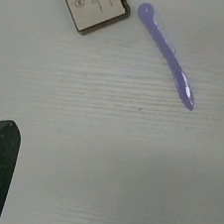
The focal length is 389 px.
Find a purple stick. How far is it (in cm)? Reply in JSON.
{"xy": [166, 55], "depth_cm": 35.3}
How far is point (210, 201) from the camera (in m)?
0.338
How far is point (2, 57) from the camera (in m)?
0.354
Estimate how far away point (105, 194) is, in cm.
34.0
